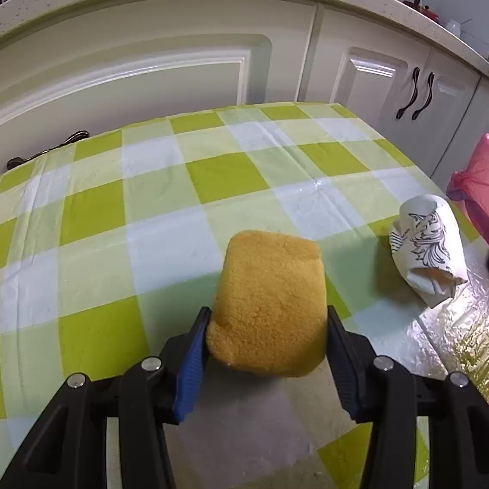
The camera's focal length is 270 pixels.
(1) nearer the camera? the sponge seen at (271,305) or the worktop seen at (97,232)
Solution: sponge
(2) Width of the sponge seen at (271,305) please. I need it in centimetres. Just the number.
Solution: 5
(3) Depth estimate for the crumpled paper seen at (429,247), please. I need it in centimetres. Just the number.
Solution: 12
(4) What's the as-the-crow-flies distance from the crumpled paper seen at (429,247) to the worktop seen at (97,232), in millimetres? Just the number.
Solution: 212
